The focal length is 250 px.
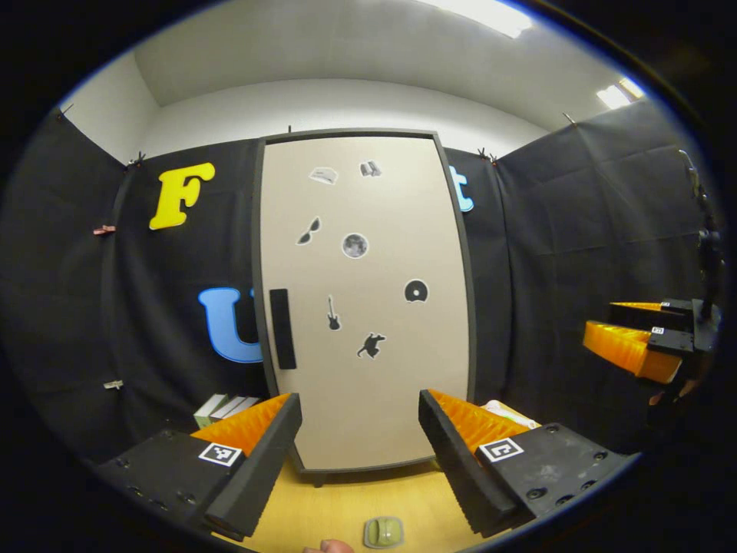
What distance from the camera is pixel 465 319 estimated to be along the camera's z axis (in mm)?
410

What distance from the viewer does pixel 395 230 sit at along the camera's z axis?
1.374 feet

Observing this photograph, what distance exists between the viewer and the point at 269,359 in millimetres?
379

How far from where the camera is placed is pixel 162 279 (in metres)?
0.68

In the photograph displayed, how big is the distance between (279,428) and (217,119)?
4.701 ft

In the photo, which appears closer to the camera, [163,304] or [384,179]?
[384,179]

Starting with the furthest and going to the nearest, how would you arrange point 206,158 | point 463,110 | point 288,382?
point 463,110 → point 206,158 → point 288,382

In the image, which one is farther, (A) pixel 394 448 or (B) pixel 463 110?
(B) pixel 463 110

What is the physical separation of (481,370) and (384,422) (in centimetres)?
76.5

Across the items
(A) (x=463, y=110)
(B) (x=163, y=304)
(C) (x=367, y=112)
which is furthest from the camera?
(A) (x=463, y=110)

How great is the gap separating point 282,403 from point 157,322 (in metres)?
0.90

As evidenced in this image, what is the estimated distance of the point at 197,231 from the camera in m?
0.75

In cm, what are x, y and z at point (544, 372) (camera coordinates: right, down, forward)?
(83.2, 50.2, 84.0)

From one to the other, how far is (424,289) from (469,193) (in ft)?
2.86

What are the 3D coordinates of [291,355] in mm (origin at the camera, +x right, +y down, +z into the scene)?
(-120, 143, 355)

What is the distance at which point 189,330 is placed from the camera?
695mm

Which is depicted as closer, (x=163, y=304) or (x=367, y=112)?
(x=163, y=304)

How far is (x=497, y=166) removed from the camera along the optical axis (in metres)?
1.11

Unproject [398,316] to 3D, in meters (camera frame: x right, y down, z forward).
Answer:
(0.050, 0.077, 0.404)

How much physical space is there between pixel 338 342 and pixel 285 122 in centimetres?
114.9

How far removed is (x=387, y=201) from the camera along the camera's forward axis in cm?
42.4

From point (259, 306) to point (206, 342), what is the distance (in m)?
0.55

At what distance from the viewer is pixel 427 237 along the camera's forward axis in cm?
42.2
